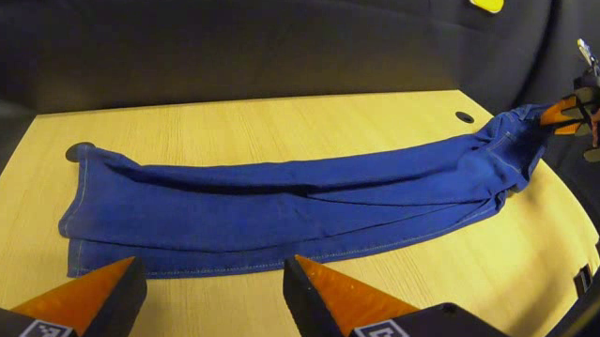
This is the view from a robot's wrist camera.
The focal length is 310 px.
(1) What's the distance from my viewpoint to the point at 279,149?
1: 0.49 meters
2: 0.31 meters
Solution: 1
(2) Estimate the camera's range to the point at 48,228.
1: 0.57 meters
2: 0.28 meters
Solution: 2
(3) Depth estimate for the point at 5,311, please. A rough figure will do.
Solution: 0.06 meters.
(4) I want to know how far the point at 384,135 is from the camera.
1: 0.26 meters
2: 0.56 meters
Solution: 2
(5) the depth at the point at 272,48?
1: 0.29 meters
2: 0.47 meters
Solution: 2
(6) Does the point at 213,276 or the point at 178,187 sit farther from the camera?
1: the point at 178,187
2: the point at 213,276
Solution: 1
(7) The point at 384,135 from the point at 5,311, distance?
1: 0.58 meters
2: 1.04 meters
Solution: 1
